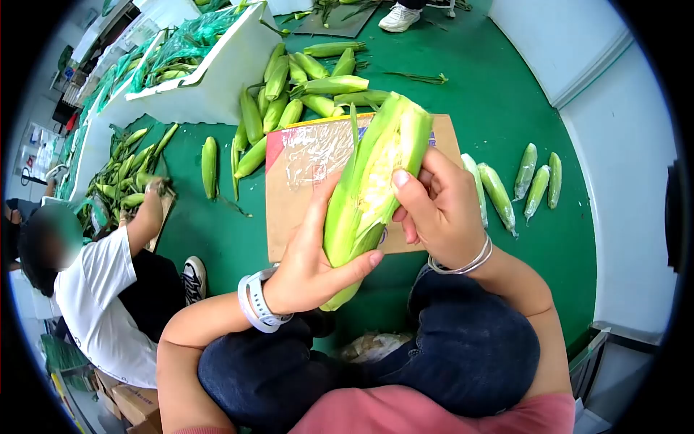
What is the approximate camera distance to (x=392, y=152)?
0.525 feet

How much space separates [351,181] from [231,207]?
637 mm

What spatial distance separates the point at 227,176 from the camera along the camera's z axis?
2.273 ft

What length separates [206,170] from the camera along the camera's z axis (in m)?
0.65

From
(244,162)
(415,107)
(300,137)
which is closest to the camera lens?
(415,107)

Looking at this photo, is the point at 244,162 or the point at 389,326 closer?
the point at 389,326

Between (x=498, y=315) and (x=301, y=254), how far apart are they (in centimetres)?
20.9

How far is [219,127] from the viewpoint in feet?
2.38

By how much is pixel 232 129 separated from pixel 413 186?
0.79 meters

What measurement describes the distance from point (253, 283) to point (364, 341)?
435 millimetres

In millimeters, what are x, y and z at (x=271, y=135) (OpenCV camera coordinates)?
(-169, -189, 473)

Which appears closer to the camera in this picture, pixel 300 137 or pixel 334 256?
pixel 334 256

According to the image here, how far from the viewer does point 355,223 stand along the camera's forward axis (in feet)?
0.58

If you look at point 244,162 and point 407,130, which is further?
point 244,162

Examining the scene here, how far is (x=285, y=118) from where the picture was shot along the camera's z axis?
0.63m

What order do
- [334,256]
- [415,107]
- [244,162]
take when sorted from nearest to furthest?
[415,107]
[334,256]
[244,162]

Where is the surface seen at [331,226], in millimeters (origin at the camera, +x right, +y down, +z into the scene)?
(-11, 8, 191)

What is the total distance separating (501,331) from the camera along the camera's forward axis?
150 mm

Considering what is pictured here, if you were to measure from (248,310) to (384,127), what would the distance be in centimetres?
21.0

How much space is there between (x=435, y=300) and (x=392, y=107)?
0.41 m

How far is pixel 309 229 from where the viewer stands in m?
0.19

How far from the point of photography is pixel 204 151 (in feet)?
2.15

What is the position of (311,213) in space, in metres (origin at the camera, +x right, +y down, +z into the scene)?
(-0.028, -0.003, 0.191)
